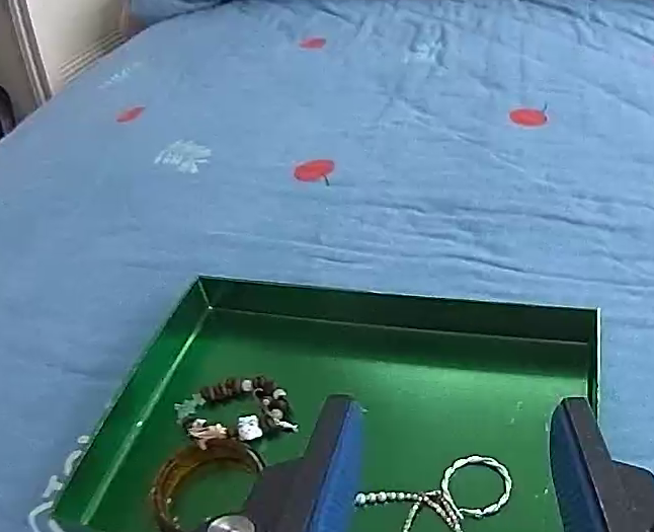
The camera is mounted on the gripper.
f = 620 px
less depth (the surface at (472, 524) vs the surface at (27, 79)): The surface at (472, 524)
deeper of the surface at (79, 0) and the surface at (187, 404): The surface at (79, 0)
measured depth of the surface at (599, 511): 8 cm
